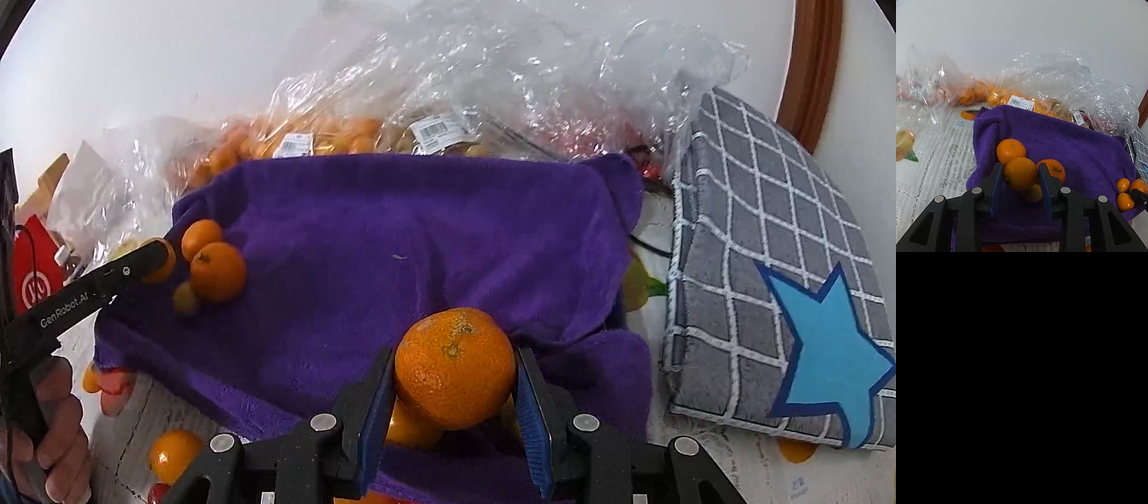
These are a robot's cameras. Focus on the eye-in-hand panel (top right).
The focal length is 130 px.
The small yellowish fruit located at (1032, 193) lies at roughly 12.4 centimetres from the camera.
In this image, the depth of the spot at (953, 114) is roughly 22.4 centimetres.
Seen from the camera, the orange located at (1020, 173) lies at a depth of 10.5 centimetres.
